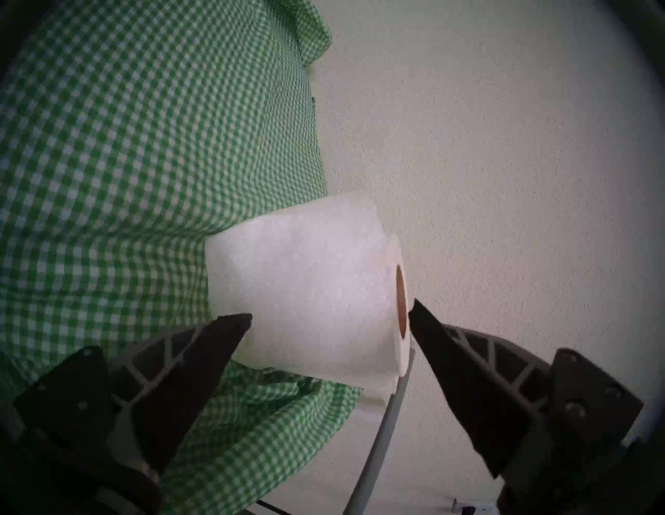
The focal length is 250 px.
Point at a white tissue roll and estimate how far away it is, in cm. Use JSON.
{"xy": [315, 269], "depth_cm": 12.6}
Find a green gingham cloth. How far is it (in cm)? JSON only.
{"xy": [158, 122], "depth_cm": 9.7}
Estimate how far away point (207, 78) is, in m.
0.127
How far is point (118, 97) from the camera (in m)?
0.078
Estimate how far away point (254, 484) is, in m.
0.109
